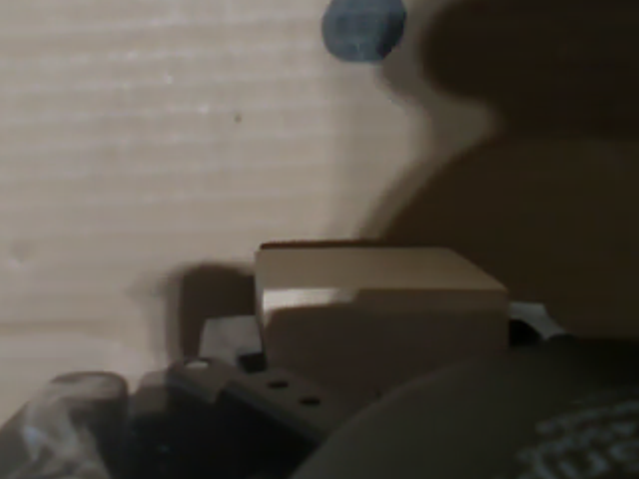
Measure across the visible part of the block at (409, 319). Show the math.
Actual size ≈ 4.5 cm
Endpoints: (258, 319), (508, 319)
Size in pixels = 508 − 258 = 250 px
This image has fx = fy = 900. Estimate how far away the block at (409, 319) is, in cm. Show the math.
Depth = focal length × actual size / size in pixels = 900 × 4.5 / 250 = 16.2 cm
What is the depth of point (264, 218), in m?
0.243
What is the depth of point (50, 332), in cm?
24.9
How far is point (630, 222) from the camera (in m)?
0.237
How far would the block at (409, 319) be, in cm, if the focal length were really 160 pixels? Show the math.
Depth = focal length × actual size / size in pixels = 160 × 4.5 / 250 = 2.9 cm
